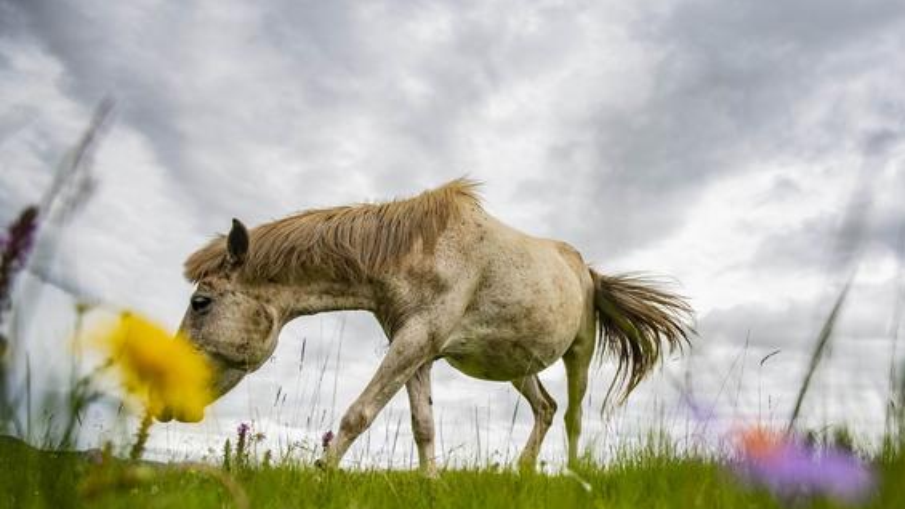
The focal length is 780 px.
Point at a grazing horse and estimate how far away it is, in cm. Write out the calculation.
Pixel: (430, 304)
Opposite edges: (185, 271), (684, 333)
Apparent size = sqrt((684 - 185)**2 + (333 - 271)**2) = 503 px
Real size ~ 215.0 cm
Depth = focal length * real size / apparent size = 780 * 215.0 / 503 = 333.4 cm
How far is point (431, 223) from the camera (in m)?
3.31
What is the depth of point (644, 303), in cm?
457.4
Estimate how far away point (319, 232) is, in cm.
330.5
